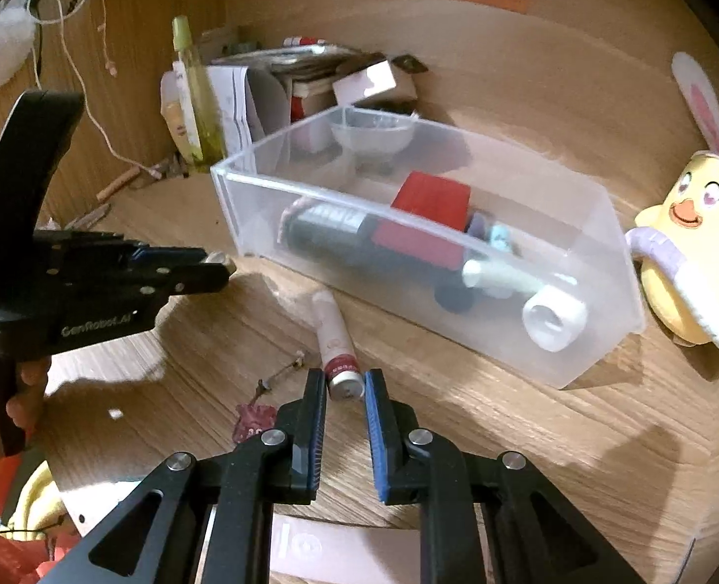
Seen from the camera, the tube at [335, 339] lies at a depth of 13.9cm.
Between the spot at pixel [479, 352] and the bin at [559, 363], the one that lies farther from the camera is the spot at pixel [479, 352].
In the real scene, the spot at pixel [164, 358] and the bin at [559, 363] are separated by 24.1cm, point to point.
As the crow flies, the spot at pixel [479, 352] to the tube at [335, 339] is 9.2cm.
